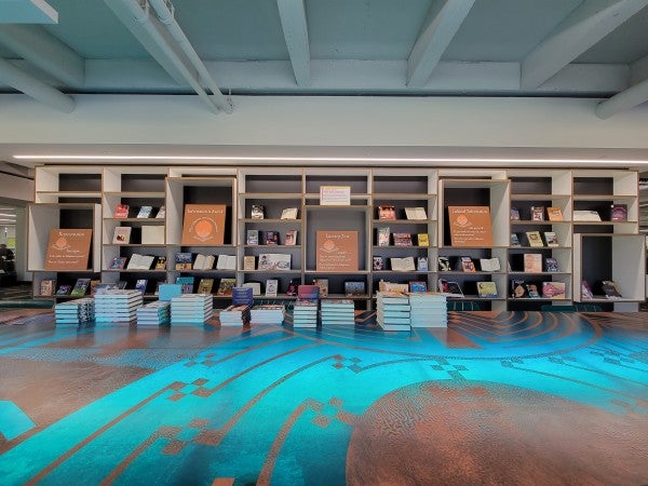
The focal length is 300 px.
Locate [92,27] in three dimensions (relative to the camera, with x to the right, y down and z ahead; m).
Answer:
(-2.08, -1.94, 2.73)

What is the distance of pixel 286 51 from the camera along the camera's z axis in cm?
305

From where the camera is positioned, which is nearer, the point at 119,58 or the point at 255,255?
the point at 119,58

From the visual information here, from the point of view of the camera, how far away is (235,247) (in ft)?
15.0

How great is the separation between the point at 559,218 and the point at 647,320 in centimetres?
253

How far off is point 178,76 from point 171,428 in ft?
10.5

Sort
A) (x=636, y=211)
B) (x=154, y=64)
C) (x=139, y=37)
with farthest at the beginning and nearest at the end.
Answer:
(x=636, y=211), (x=154, y=64), (x=139, y=37)

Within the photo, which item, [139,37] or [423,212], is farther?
[423,212]

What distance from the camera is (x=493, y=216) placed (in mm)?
4672

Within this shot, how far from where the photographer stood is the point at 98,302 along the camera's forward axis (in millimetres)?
2344

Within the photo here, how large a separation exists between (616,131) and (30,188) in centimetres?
1177

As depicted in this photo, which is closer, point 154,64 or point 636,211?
point 154,64

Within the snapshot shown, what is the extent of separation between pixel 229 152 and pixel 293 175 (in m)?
1.27

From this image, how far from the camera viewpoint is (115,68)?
3246mm

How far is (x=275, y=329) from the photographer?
2.16 meters

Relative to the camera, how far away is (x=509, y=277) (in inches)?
188

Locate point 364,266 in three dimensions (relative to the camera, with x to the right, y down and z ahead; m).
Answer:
(0.64, 0.37, 4.81)

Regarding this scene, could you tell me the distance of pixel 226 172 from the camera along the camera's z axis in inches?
180

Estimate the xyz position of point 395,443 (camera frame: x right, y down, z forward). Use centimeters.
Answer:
(23, 64, 97)

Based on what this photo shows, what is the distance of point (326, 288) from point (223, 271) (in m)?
1.62

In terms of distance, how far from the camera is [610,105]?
3221mm

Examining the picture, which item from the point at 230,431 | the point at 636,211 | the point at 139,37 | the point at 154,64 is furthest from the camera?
the point at 636,211

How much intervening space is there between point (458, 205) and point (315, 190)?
2.28 meters
